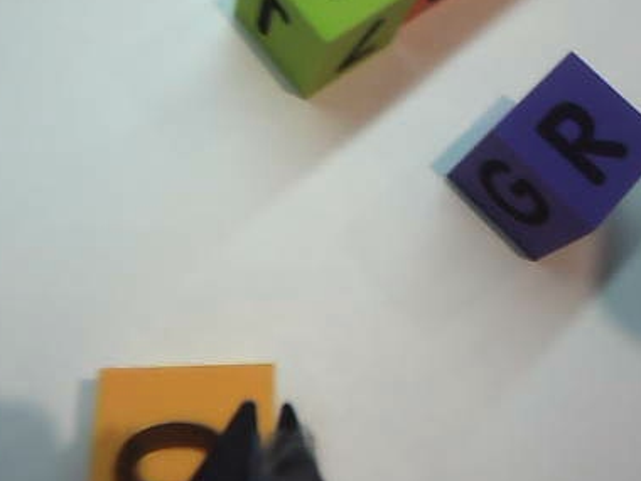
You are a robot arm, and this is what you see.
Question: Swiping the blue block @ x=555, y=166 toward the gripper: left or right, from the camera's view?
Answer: left

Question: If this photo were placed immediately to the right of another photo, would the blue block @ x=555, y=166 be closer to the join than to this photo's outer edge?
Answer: no

